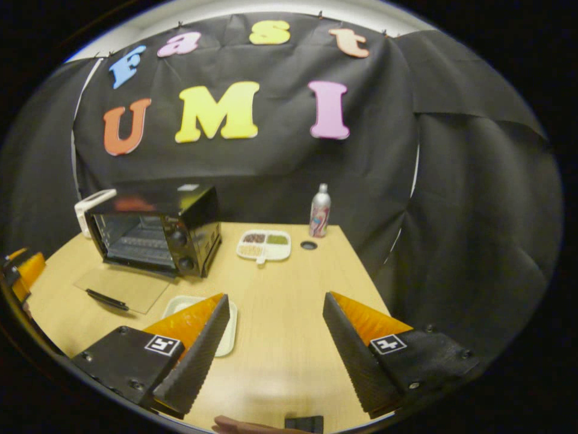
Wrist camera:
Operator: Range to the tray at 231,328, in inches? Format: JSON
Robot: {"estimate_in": 11.7}
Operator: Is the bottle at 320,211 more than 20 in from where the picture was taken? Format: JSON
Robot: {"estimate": true}
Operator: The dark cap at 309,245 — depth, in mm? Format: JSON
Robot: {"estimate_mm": 615}
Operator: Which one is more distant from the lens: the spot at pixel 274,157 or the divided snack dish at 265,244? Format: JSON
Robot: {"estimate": "spot at pixel 274,157"}
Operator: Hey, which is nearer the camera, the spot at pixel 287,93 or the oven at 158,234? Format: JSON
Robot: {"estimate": "oven at 158,234"}
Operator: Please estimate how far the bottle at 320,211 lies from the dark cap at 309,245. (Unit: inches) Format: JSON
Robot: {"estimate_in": 5.1}
